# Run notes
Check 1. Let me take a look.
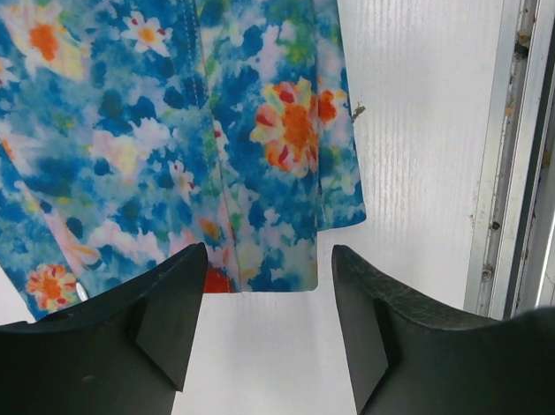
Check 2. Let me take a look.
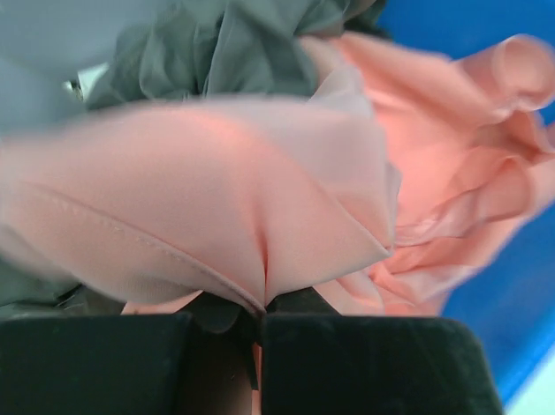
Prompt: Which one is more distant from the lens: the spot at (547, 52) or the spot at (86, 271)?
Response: Of the spot at (547, 52) and the spot at (86, 271), the one farther from the camera is the spot at (547, 52).

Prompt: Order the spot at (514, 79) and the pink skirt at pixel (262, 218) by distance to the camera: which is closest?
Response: Of the spot at (514, 79) and the pink skirt at pixel (262, 218), the one in front from the camera's view is the pink skirt at pixel (262, 218).

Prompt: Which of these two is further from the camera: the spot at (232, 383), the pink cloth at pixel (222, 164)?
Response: Between the spot at (232, 383) and the pink cloth at pixel (222, 164), the one lying at greater depth is the pink cloth at pixel (222, 164).

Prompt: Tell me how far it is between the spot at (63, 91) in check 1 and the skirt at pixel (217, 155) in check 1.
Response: Going straight from the spot at (63, 91) in check 1 to the skirt at pixel (217, 155) in check 1 covers 79 millimetres.

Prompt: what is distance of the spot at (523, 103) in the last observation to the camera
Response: The distance between the lens and the spot at (523, 103) in the last observation is 247 millimetres.

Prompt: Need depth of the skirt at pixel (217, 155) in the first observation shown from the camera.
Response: The distance between the lens and the skirt at pixel (217, 155) in the first observation shown is 160 millimetres.

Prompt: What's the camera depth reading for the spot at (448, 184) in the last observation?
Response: The distance between the lens and the spot at (448, 184) in the last observation is 305 millimetres.

